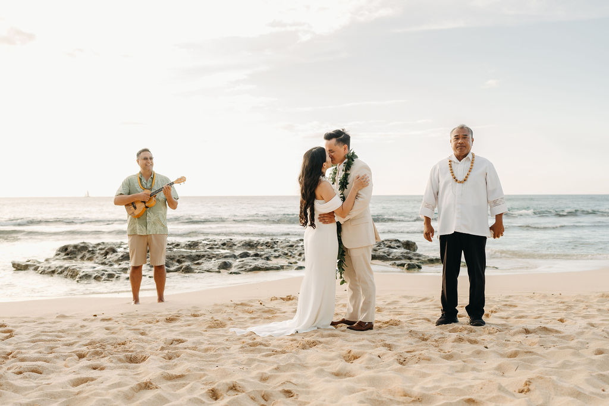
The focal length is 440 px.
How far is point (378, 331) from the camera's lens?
4527 millimetres

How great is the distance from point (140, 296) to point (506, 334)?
5.35m

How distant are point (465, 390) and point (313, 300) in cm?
191

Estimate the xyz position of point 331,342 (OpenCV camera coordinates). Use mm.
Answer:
(251, 1299, 4105)

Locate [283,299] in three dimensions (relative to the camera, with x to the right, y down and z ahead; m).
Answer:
(-0.32, 1.45, 6.67)

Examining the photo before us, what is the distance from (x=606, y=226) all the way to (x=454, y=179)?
901 inches

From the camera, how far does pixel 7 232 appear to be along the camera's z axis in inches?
851

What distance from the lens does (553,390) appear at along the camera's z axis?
2918 millimetres

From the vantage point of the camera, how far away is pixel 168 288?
8055 mm

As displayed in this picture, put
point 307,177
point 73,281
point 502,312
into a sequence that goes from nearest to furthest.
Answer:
point 307,177 < point 502,312 < point 73,281

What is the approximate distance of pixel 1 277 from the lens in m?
9.04

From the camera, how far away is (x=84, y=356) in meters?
3.85

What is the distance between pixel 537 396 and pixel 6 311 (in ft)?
20.4

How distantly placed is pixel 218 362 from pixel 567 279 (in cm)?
723

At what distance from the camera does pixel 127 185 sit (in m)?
6.10

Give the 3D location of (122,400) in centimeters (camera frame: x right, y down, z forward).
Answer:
(-118, 129, 287)

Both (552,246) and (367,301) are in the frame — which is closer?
(367,301)

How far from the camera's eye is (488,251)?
42.5 ft

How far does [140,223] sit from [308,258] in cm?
270

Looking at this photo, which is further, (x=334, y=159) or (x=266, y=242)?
(x=266, y=242)

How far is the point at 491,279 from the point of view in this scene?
8422mm

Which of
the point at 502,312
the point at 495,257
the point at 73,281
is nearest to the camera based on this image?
the point at 502,312

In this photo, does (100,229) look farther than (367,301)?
Yes
